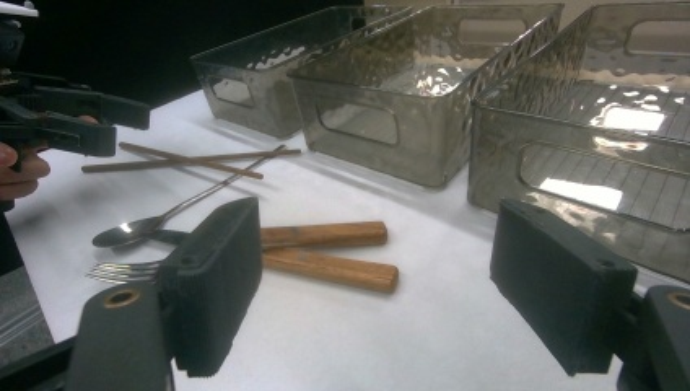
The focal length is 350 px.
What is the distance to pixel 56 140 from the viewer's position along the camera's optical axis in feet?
0.81

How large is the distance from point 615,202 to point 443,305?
136 mm

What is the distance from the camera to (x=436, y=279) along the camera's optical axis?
211 millimetres

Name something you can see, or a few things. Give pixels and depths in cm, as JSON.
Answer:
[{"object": "wooden handles", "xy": [334, 267], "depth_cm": 21.6}]

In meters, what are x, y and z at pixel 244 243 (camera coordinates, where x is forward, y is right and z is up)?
(0.088, -0.025, -0.012)

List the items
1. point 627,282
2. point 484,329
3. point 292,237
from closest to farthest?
1. point 627,282
2. point 484,329
3. point 292,237

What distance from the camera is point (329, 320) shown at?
0.20 metres

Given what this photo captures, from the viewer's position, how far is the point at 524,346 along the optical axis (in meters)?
0.17

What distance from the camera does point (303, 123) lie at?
33.4 cm

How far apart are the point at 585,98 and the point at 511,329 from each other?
11.53 inches

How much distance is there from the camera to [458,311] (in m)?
0.19

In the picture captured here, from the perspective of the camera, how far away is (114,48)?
1.988 feet

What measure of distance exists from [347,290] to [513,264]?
0.14 m

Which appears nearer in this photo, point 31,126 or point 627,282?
point 627,282

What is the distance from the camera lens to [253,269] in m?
0.09

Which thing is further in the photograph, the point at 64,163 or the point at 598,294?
the point at 64,163

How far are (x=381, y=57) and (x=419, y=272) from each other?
1.005ft

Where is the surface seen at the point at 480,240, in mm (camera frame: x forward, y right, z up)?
(230, 89, -28)
